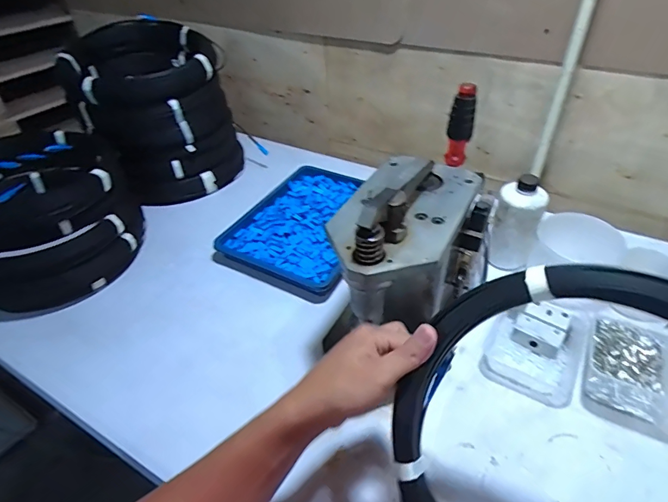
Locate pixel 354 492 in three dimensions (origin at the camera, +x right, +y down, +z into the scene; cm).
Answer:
(2.2, 26.9, 46.8)

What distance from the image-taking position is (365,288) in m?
0.44

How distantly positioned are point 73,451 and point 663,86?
1675 millimetres

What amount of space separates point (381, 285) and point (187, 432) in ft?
1.09

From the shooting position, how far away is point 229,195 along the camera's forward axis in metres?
0.90

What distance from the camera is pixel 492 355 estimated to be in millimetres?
599

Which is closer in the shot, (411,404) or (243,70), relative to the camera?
(411,404)

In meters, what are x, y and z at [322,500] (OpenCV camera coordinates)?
(-0.013, 0.274, 0.463)

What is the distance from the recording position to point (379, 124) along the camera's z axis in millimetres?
1059

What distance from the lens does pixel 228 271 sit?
0.75 m

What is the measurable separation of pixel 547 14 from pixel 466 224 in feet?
1.56

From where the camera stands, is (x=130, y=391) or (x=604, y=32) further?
(x=604, y=32)

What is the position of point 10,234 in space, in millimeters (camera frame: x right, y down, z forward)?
(-475, -25, 617)

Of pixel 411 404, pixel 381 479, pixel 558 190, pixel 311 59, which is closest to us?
pixel 411 404

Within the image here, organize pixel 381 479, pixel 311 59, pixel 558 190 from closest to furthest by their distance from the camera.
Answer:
pixel 381 479, pixel 558 190, pixel 311 59

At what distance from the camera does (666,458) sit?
1.615 feet

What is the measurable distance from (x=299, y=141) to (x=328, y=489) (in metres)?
0.94

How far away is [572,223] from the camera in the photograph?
0.66m

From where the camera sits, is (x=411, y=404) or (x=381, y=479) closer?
(x=411, y=404)

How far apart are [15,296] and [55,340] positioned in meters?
0.09

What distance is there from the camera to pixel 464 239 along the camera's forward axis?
0.58 m

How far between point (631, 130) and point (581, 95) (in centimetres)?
11.8

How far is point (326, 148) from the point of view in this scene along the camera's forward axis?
3.818 ft
